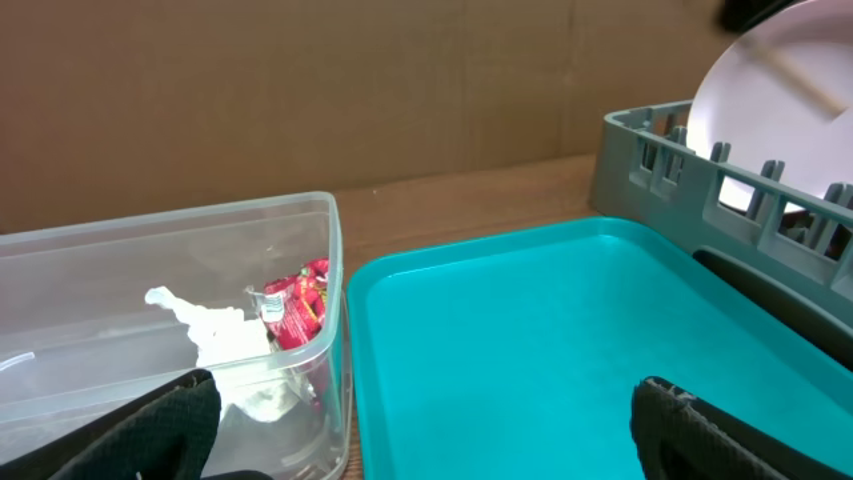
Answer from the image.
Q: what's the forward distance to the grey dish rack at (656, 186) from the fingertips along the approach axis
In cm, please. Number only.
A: 32.6
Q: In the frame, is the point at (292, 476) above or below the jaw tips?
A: below
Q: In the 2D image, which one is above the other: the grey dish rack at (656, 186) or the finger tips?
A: the grey dish rack at (656, 186)
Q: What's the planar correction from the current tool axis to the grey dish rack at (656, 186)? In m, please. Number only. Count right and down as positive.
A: (+0.220, +0.063)
